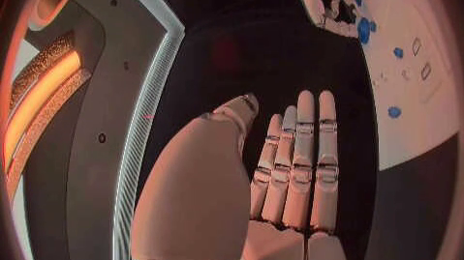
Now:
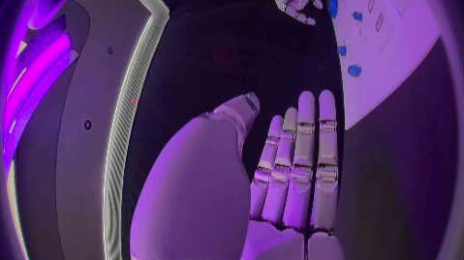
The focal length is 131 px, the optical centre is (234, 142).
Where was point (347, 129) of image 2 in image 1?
[381, 169]
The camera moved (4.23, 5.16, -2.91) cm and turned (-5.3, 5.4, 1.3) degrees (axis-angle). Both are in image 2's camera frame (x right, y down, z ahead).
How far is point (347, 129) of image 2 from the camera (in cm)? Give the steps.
Same point in image 1: (381, 169)
Lens distortion: too large to triangulate
Depth by eye ≈ 24.8 cm
